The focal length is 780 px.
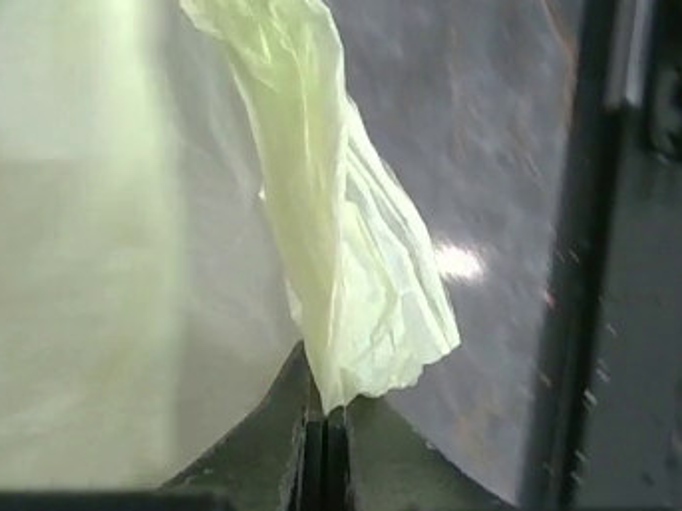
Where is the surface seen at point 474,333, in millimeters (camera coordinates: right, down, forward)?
(69, 40, 406)

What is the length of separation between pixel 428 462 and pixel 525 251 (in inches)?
13.54

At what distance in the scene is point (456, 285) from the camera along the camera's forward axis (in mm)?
404

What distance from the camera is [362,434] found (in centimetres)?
9.9

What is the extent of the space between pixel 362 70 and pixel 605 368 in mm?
211

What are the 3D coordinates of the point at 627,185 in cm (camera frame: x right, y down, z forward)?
(16.4, -4.0, 44.6)

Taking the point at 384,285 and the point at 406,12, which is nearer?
the point at 384,285

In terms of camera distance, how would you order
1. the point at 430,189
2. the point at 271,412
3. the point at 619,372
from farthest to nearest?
the point at 619,372, the point at 430,189, the point at 271,412

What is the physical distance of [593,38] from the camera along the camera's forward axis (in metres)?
0.453

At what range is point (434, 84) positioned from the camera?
407mm

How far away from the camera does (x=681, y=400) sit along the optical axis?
0.449 metres

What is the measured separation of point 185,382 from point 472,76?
0.218 metres

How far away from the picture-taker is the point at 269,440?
0.096 meters

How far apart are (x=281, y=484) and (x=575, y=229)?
0.384 m

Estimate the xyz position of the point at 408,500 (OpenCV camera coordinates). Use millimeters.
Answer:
(7, 24, 77)

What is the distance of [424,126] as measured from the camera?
0.403 metres

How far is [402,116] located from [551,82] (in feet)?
0.316

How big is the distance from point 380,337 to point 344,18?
301mm

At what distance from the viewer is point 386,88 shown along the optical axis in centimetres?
39.7

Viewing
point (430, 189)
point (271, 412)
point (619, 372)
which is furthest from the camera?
point (619, 372)

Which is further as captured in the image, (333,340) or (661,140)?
(661,140)

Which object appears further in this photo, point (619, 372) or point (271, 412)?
point (619, 372)

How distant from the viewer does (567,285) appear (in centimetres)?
43.5
